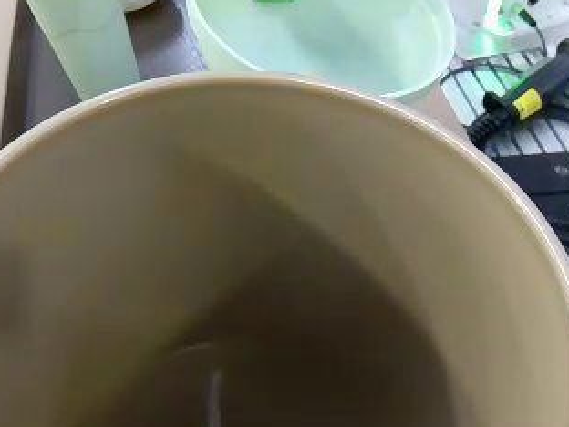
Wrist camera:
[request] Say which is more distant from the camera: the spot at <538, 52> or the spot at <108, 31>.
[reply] Looks like the spot at <538, 52>.
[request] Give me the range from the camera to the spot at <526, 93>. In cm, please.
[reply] About 77.8 cm.
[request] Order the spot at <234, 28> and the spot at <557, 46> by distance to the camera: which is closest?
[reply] The closer one is the spot at <234, 28>.
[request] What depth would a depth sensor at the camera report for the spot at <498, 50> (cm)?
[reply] It's about 88.9 cm away.
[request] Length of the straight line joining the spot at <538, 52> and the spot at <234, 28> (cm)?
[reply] ~71.6 cm
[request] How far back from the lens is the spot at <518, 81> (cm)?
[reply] Estimated at 86.2 cm.
